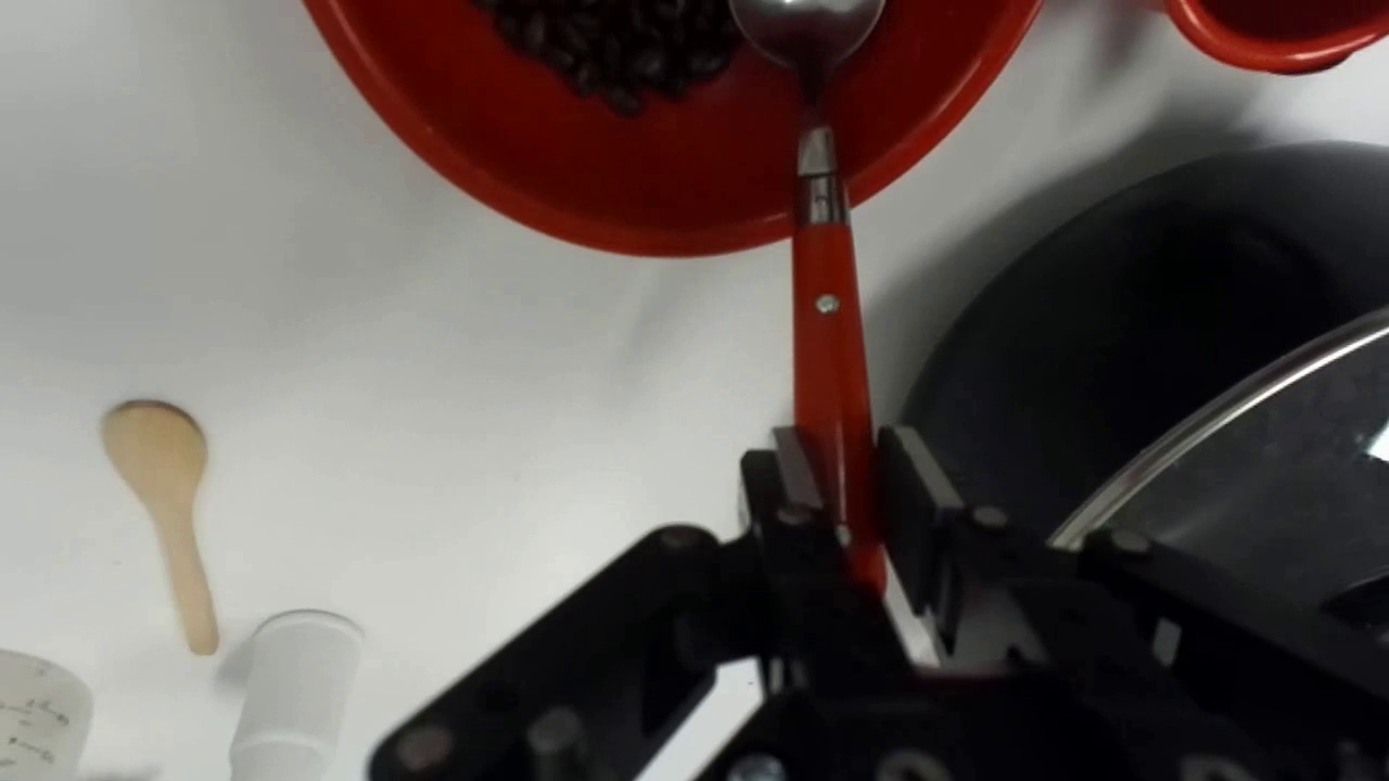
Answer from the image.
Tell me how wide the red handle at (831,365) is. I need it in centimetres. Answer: Probably around 1.6 centimetres.
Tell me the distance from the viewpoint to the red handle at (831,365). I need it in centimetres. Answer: 16.7 centimetres.
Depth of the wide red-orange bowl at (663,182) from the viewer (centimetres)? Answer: Roughly 21.0 centimetres.
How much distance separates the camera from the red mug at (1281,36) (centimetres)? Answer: I'd estimate 17.4 centimetres.
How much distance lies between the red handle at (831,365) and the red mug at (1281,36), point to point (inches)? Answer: It comes to 4.8 inches.
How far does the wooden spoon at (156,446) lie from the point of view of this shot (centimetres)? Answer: 26.1 centimetres or so.
